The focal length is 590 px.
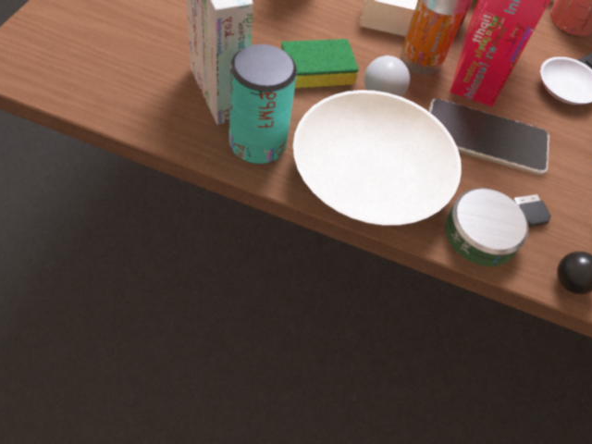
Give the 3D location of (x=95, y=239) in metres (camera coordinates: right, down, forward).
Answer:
(-0.426, 0.036, 1.290)

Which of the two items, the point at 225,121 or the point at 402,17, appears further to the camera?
the point at 402,17

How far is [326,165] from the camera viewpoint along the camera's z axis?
0.68 metres

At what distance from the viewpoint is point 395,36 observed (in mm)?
823

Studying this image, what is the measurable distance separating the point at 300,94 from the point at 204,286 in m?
0.62

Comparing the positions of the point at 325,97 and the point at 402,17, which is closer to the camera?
the point at 325,97

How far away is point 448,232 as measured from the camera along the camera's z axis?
2.101ft

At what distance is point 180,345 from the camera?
118.2cm

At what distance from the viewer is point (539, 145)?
0.73 meters

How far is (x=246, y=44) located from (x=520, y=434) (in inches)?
37.21

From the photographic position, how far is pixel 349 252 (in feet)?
4.38

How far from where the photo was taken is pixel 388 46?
81.0 centimetres

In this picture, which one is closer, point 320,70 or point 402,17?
point 320,70

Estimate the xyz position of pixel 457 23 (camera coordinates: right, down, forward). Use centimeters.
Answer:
(20.1, -24.7, 72.5)

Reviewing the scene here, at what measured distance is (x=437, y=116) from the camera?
2.420ft

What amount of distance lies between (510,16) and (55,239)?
1.01 meters

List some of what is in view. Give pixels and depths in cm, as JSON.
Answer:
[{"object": "bowl", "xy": [570, 80], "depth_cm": 80.8}, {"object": "plug", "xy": [534, 210], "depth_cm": 66.8}, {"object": "ball", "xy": [580, 272], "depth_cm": 59.4}]

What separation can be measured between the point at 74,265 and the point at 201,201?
0.988 feet
